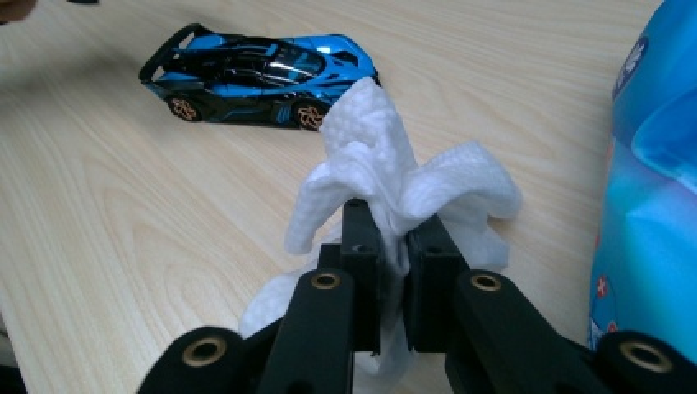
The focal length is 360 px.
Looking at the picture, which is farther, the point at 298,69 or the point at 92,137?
the point at 92,137

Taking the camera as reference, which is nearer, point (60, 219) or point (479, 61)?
point (60, 219)

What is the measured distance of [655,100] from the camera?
0.122 meters

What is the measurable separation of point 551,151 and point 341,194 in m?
0.135

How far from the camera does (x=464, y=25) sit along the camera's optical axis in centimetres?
26.2

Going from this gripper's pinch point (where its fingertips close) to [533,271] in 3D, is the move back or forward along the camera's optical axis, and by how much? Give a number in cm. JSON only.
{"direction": "forward", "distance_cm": 3.1}

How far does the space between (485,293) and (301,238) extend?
6.2 cm

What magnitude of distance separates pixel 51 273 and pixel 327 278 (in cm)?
18.4

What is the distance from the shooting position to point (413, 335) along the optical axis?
7.6 centimetres

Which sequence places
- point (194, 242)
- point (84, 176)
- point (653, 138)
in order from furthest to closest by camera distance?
point (84, 176) → point (194, 242) → point (653, 138)

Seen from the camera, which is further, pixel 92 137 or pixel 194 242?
pixel 92 137

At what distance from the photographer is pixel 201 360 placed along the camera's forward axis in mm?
53

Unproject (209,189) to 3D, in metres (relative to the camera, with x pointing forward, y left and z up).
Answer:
(0.199, 0.077, 0.004)

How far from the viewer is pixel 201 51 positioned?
0.230 m

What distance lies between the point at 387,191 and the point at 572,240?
0.104 metres

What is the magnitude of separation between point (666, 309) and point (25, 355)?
231 mm

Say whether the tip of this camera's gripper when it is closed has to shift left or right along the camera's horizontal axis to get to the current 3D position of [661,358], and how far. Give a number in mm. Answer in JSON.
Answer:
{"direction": "right", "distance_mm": 36}

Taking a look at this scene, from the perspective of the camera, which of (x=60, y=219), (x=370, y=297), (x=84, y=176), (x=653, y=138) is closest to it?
(x=370, y=297)

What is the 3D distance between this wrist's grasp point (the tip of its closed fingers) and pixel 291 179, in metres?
0.093

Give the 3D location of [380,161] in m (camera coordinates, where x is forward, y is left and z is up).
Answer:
(0.094, -0.008, 0.009)

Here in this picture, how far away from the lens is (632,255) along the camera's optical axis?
9.7 cm

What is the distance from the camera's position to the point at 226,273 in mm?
165

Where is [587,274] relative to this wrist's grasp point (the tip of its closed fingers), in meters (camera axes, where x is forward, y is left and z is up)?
(0.027, -0.085, -0.024)

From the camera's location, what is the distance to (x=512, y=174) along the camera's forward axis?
174 millimetres

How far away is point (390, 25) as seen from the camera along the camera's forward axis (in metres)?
0.278

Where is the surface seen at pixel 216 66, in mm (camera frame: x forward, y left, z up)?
(222, 82, 81)

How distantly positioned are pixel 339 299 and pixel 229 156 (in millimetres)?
171
